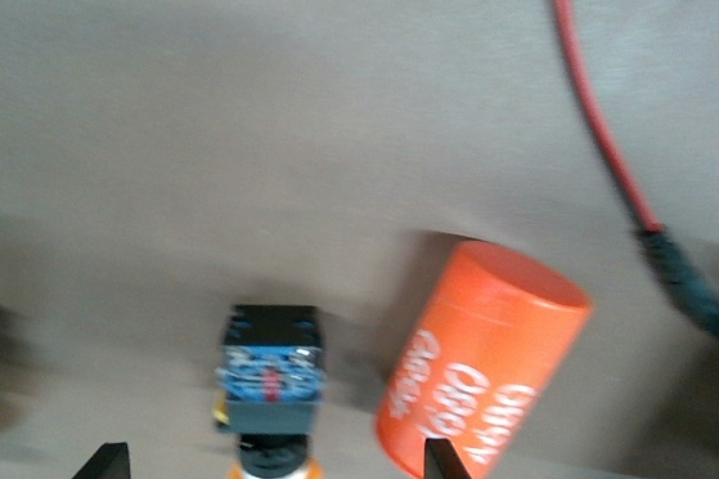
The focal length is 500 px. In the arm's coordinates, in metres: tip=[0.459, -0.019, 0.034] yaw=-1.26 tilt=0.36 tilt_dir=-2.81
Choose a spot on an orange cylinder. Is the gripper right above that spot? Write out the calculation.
Orange cylinder: pixel (503, 318)
Where the gripper would land: (282, 414)
Gap right in the image ≈ 0.069 m
Gap up in the image ≈ 0.045 m
Image right, in the arm's axes = (cos(yaw), sin(yaw)) = (cos(-1.26), sin(-1.26)) = (0.306, -0.952)
Image up, in the arm's axes = (-sin(yaw), cos(yaw)) = (0.952, 0.306)
Move = gap right · image right + gap up · image up = 0.069 · (0.306, -0.952) + 0.045 · (0.952, 0.306) = (0.064, -0.052) m
New position = tip + move = (0.459, -0.019) + (0.064, -0.052) = (0.523, -0.071) m
Length of the move = √(0.064² + (-0.052)²) = 0.082 m
Lined up (within 0.02 m)? 0.082 ≥ 0.02, so no
